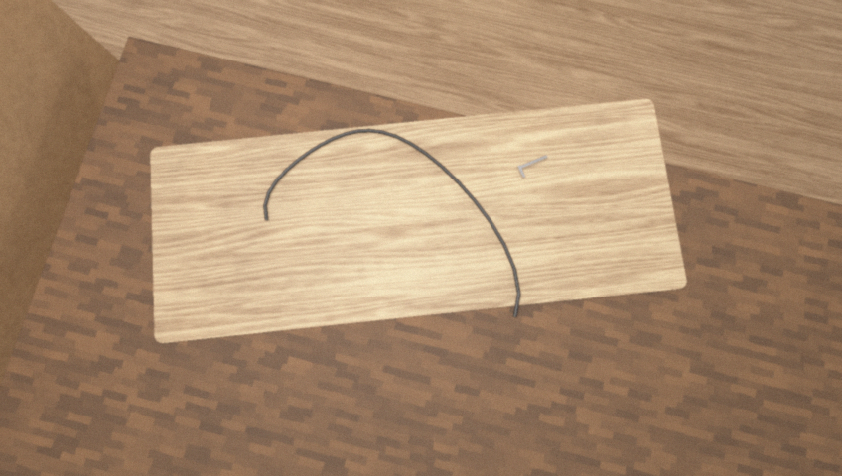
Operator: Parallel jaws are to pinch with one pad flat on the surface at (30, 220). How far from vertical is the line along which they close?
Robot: 90°
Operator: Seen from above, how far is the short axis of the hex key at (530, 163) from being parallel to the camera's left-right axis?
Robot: 66°
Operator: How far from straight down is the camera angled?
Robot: 9°
